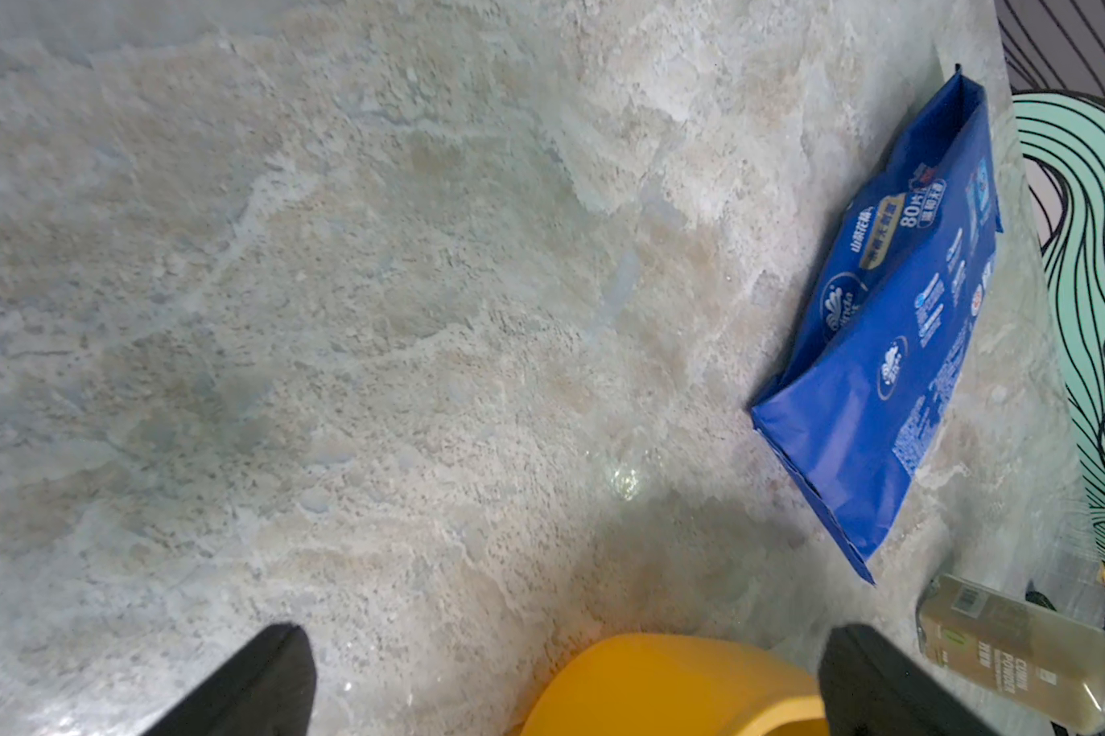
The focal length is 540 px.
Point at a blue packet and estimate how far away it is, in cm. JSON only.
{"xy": [847, 415], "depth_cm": 23.2}
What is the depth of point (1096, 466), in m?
0.627
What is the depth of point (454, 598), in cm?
15.5
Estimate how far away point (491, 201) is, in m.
0.153
